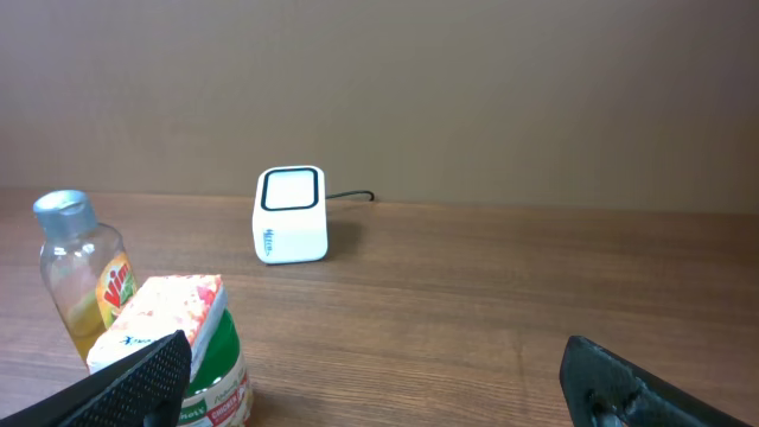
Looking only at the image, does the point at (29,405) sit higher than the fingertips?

no

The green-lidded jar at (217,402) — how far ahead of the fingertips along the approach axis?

9.9 centimeters

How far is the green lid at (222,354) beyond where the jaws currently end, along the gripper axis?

11.4 centimeters

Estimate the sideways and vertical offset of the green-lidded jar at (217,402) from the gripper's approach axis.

left 10.2 centimeters, then down 14.1 centimeters

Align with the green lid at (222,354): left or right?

left

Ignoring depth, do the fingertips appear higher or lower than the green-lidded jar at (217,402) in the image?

higher

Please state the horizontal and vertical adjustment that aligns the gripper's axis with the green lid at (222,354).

left 10.0 centimeters, then down 11.4 centimeters

